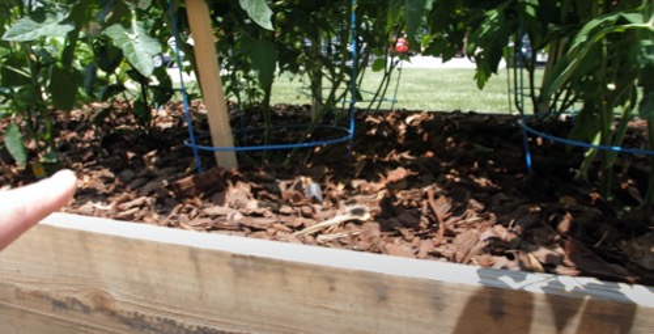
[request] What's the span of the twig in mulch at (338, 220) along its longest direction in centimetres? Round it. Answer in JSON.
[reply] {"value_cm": 12}
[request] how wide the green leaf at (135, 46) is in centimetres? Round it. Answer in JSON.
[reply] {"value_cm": 5}
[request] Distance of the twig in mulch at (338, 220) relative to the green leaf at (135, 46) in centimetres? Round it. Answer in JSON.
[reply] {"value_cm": 41}
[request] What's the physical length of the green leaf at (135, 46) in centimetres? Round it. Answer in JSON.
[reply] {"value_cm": 9}
